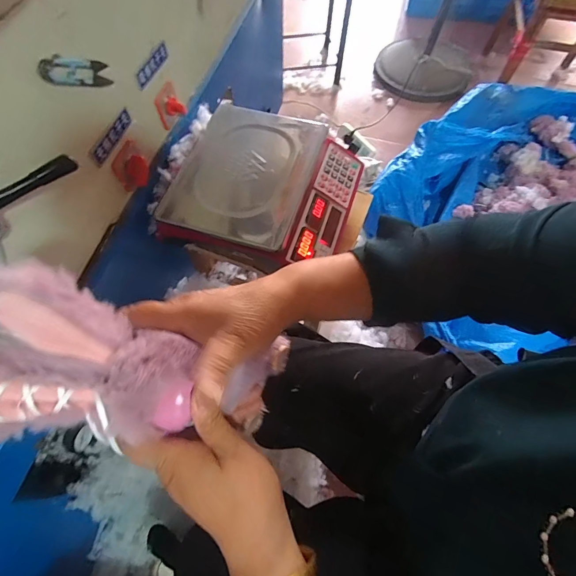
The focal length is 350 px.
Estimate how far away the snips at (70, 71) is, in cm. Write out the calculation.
Edge pixels: (37, 73), (111, 79)
Physical span ≈ 9.0 cm
Apparent span = √((111 - 37)² + (79 - 73)²) = 74 px
Depth = focal length × physical span / apparent span = 350 × 9.0 / 74 = 42.6 cm
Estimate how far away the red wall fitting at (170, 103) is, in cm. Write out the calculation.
Edge pixels: (164, 83), (183, 115)
Physical span ≈ 6.7 cm
Apparent span = √((183 - 164)² + (115 - 83)²) = 37 px
Depth = focal length × physical span / apparent span = 350 × 6.7 / 37 = 63.4 cm
